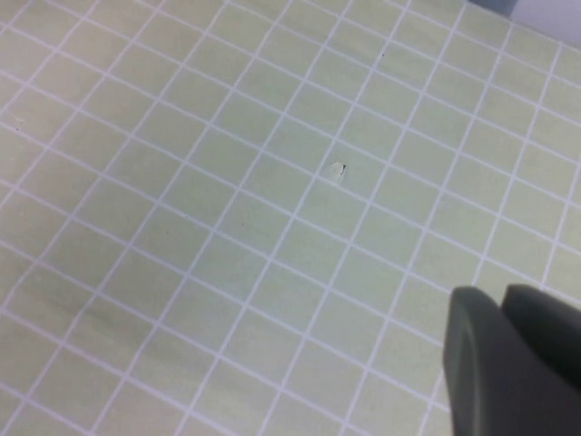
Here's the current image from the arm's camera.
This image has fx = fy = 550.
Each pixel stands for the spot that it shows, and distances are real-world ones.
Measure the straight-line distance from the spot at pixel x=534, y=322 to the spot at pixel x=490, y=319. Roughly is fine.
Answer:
Approx. 8 mm
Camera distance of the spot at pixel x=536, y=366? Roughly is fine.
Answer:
Approx. 84 mm
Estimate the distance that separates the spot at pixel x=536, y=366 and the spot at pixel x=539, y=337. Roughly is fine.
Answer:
Approx. 13 mm
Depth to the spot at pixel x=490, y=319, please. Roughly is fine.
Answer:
Approx. 99 mm
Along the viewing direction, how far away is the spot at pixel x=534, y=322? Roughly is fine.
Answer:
Approx. 99 mm
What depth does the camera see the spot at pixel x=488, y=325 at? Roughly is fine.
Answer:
Approx. 97 mm
